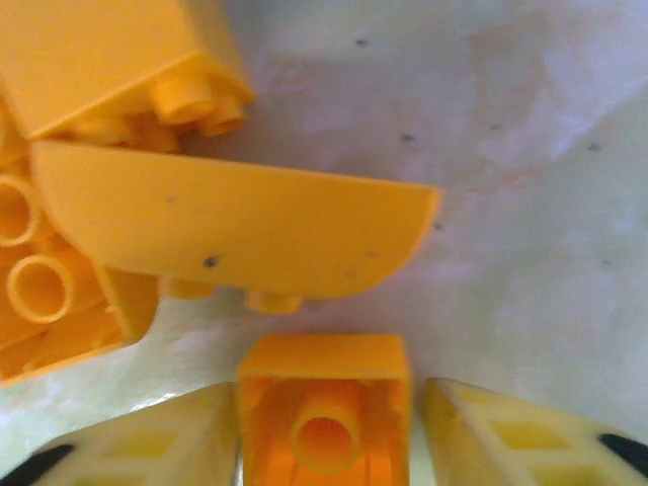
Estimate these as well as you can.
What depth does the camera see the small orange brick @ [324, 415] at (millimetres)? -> 74 millimetres
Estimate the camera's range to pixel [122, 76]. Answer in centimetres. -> 5.9 centimetres
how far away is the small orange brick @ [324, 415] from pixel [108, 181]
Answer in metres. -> 0.055 metres
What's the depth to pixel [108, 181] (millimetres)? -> 61 millimetres
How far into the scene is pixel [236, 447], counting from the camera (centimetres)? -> 8.6 centimetres
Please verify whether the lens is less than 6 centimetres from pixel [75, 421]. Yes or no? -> No
